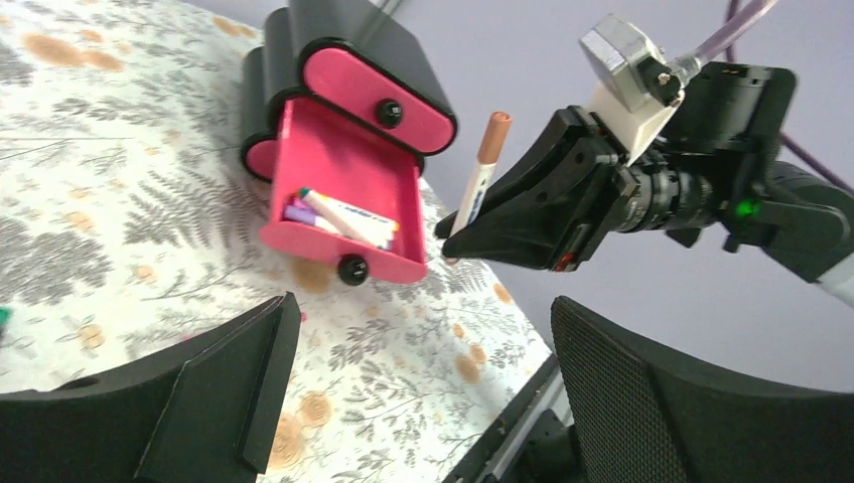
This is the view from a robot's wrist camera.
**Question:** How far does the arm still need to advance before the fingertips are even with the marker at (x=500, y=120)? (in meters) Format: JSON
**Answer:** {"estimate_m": 0.129}

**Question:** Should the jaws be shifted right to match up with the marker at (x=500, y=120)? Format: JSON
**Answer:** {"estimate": true}

